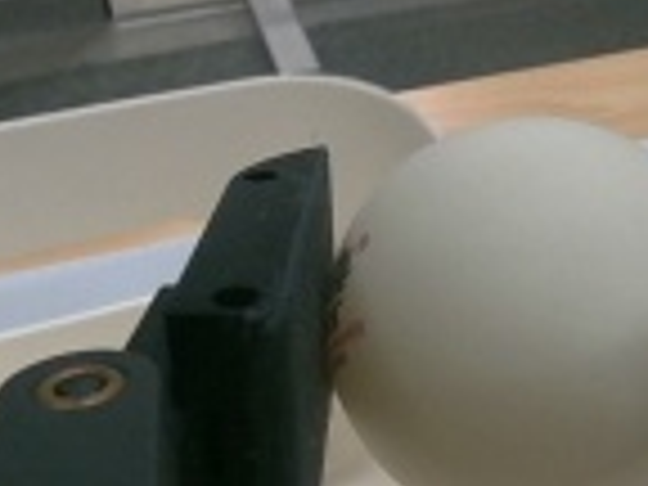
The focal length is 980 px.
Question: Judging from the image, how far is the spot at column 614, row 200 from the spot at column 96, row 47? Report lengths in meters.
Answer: 1.806

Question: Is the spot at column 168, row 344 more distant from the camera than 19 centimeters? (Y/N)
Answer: N

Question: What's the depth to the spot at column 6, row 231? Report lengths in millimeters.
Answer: 256

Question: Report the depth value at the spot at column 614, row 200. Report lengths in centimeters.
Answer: 10.1

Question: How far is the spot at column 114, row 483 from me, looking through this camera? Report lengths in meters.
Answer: 0.068

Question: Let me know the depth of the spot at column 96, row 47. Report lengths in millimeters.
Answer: 1825

